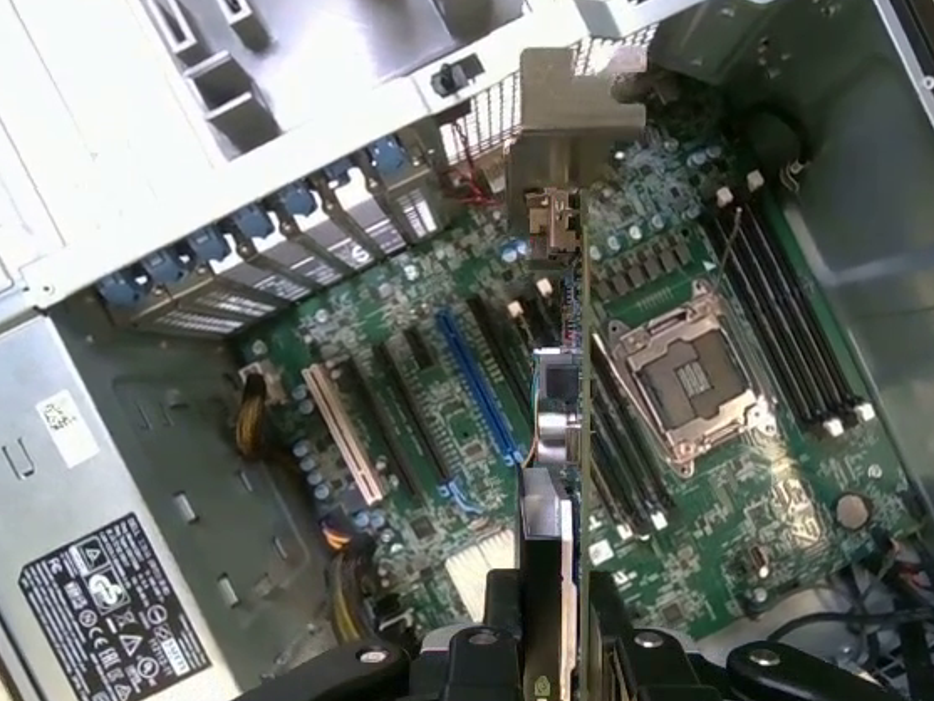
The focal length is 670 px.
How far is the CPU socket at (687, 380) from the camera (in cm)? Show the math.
Physical size ≈ 8.2 cm
Edges: (658, 318), (717, 444)
Size in the image = √((717 − 658)² + (444 − 318)²) = 139 px
Depth = focal length × physical size ÷ size in the image = 670 × 8.2 ÷ 139 = 39.5 cm
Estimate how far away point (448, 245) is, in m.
0.385
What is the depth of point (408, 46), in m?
0.399
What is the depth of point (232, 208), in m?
0.238
